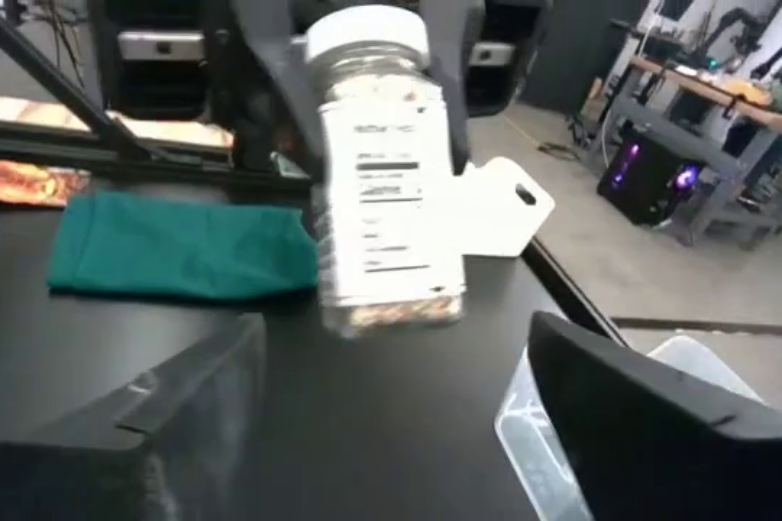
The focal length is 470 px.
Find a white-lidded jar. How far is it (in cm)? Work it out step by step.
Location: (391, 269)
Edges: (327, 174), (451, 161)
Apparent size = √((451 - 327)² + (174 - 161)²) = 125 px
Actual size ≈ 4.0 cm
Depth = focal length · actual size / apparent size = 470 · 4.0 / 125 = 15.0 cm
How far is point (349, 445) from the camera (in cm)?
34.9
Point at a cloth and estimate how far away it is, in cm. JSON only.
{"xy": [141, 245], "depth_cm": 45.1}
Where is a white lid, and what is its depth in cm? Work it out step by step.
Location: (388, 23)
Edges: (307, 31), (427, 37)
Apparent size = √((427 - 307)² + (37 - 31)²) = 120 px
Actual size ≈ 4.1 cm
Depth = focal length · actual size / apparent size = 470 · 4.1 / 120 = 16.1 cm
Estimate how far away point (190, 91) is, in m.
0.20
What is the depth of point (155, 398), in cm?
6.7
